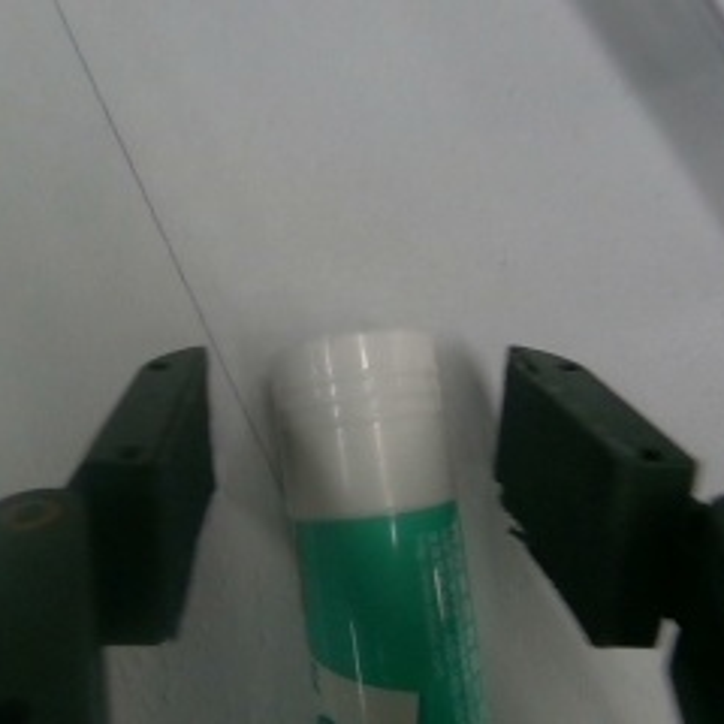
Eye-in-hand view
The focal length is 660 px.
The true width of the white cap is 2cm.
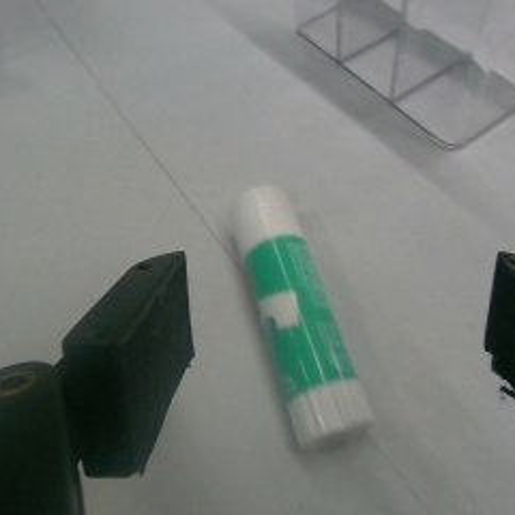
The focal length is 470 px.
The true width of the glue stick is 2cm.
